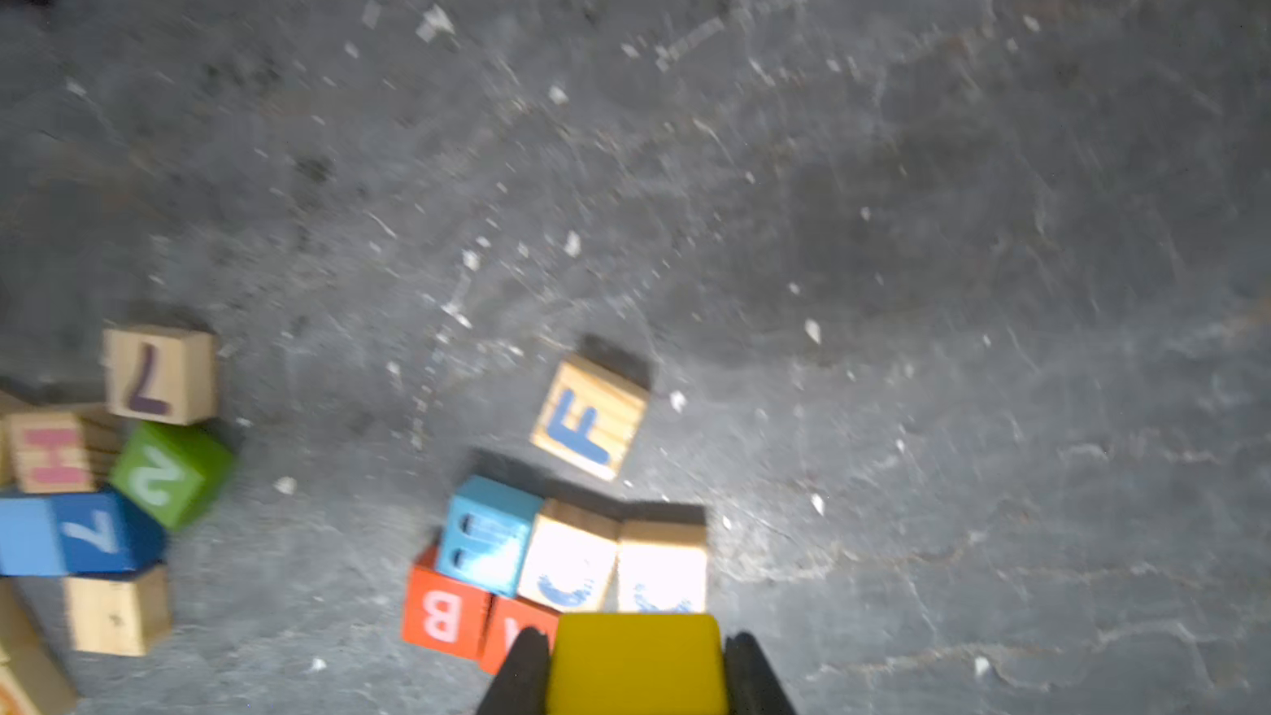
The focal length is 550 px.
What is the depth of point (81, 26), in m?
0.19
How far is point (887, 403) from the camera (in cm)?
18.3
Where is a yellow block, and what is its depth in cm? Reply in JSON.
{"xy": [634, 700], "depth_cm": 7.8}
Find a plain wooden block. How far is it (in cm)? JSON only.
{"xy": [569, 564], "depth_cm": 18.8}
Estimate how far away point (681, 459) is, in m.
0.19
